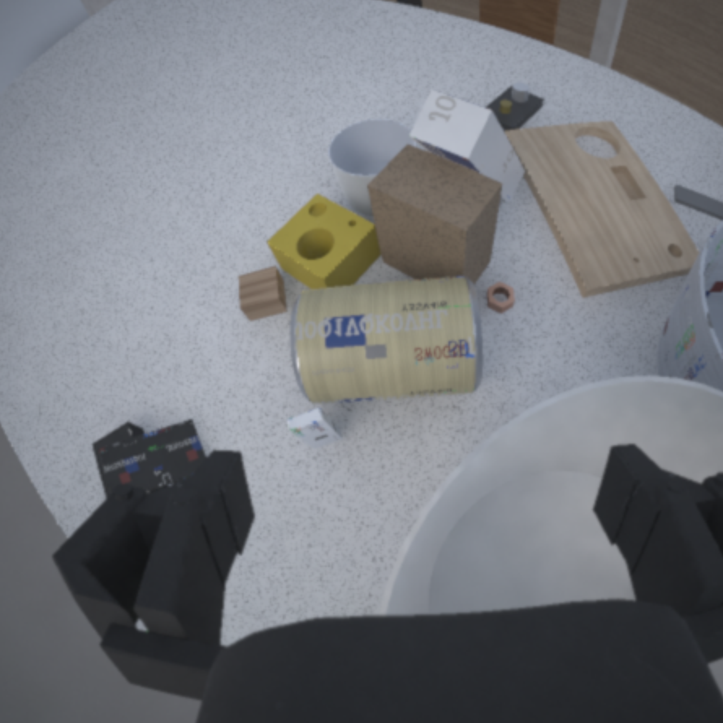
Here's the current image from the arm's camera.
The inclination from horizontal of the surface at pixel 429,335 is 23°.
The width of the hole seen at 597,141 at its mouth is 1.9 inches.
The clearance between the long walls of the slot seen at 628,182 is 0.7 inches.
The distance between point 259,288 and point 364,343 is 4.9 inches.
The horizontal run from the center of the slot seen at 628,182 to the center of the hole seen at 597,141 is 2.2 inches.
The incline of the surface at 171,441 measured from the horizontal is 26°.
